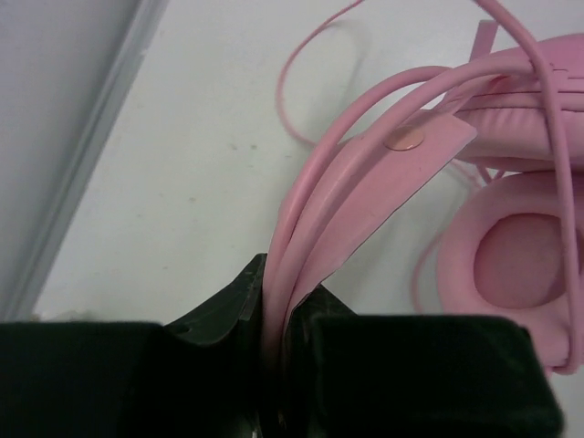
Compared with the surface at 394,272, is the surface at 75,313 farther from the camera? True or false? true
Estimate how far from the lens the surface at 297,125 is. 17.4 inches
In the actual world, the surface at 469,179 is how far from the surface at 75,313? 21.7 inches
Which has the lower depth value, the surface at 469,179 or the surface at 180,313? the surface at 469,179
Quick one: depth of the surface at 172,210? 18.7 inches
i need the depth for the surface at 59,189 21.3 inches
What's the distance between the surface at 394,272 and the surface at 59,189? 19.9 inches
